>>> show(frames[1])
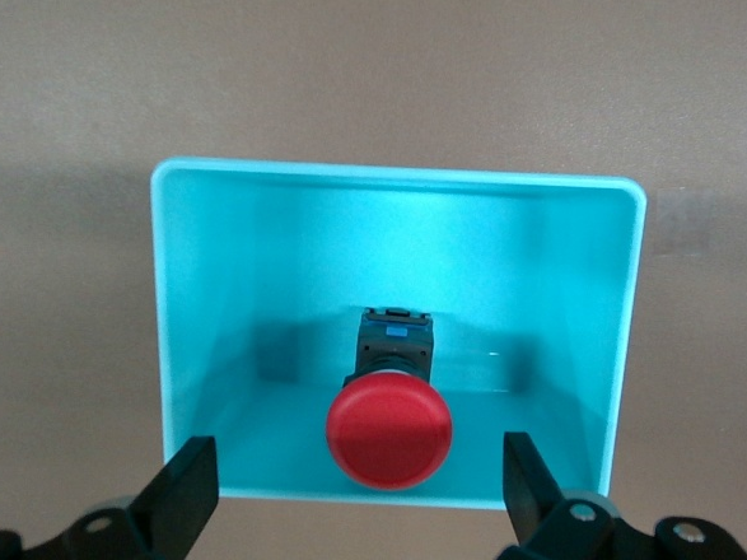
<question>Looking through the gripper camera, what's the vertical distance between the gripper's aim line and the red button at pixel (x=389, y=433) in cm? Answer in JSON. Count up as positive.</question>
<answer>{"up_cm": 0.8}</answer>
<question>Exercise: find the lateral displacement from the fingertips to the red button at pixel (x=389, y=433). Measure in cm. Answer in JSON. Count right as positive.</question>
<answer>{"right_cm": 0.9}</answer>
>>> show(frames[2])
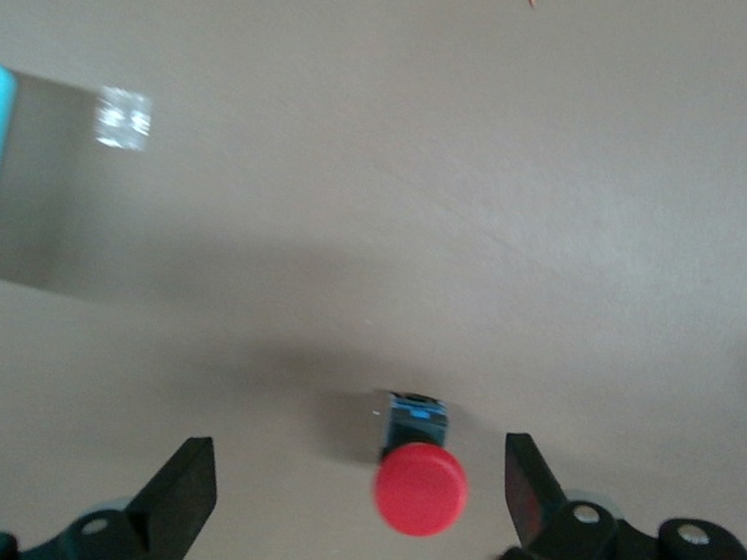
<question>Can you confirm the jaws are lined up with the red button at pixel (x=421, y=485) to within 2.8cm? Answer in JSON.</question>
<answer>{"value": false}</answer>
